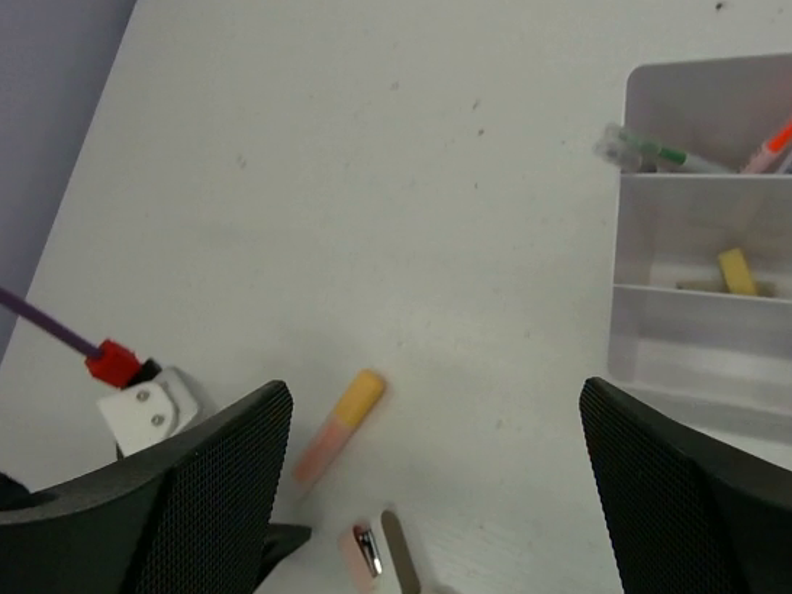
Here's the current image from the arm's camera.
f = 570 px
1. remaining end effector advance to the orange highlighter at (363, 393)? I need it in m. Reply in plain English.
To be level with the orange highlighter at (363, 393), the gripper must still advance 0.141 m.
2. What's the lateral misalignment of the white organiser box at (772, 364) relative to the jaws? I need it in m. Reply in plain English.
Compared with the fingertips, the white organiser box at (772, 364) sits off to the side by 0.191 m right.
3. Measured only along the gripper's pointing direction, how far away from the fingertips is the white organiser box at (772, 364)? I need it in m. Reply in plain English.
Measured along the approach axis, the fingertips are short of the white organiser box at (772, 364) by 0.101 m.
4. The orange highlighter at (363, 393) is on the left or the right of the end effector? Reply in plain English.
Relative to the end effector, the orange highlighter at (363, 393) falls on the left.
